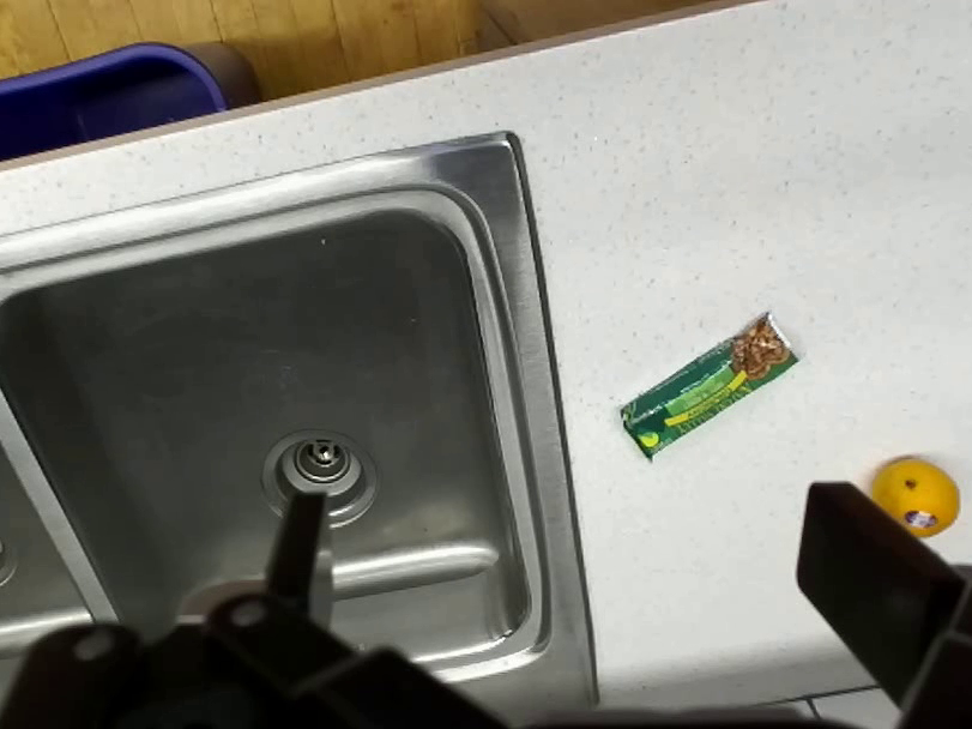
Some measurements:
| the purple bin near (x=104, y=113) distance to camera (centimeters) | 91.4 |
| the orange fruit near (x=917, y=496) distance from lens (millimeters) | 688 |
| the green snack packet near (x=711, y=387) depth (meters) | 0.658 |
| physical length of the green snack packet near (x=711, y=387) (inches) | 5.1 |
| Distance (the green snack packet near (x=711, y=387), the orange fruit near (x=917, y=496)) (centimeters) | 19.5 |
